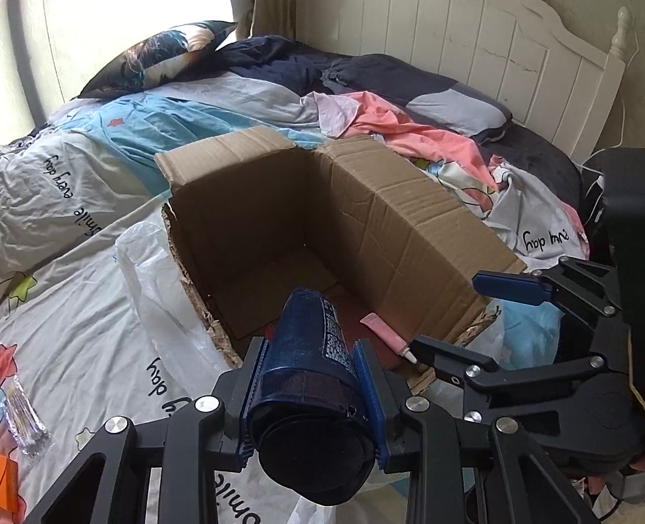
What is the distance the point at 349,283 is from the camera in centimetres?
36.7

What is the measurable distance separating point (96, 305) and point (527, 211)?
70.0 cm

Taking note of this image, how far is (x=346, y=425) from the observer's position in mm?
68

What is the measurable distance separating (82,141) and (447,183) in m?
0.697

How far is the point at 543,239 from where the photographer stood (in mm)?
439

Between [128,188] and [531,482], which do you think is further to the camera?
[128,188]

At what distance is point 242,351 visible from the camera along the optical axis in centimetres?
31.5

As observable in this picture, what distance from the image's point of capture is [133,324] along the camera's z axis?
0.328m

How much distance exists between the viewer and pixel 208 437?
65 millimetres

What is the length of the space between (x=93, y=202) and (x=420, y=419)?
568 mm

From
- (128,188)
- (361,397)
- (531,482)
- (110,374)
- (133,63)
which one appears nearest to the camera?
(531,482)

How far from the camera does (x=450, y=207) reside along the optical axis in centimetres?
26.6

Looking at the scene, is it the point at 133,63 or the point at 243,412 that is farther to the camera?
the point at 133,63

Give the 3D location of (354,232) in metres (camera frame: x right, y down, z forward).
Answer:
(0.033, -0.031, 0.315)

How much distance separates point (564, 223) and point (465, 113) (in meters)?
0.506

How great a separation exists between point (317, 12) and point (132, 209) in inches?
53.79

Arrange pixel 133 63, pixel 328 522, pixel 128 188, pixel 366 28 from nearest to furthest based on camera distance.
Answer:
pixel 328 522, pixel 128 188, pixel 133 63, pixel 366 28

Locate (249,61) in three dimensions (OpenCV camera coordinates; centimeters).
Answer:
(-18.8, -53.7, 67.4)

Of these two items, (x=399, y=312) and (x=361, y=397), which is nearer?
(x=361, y=397)

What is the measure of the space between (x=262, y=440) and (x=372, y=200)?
23.6 centimetres

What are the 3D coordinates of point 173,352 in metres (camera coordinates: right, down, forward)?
(-0.159, 0.097, 0.291)

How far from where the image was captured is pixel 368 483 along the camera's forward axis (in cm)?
21.4

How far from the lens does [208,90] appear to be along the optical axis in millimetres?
592
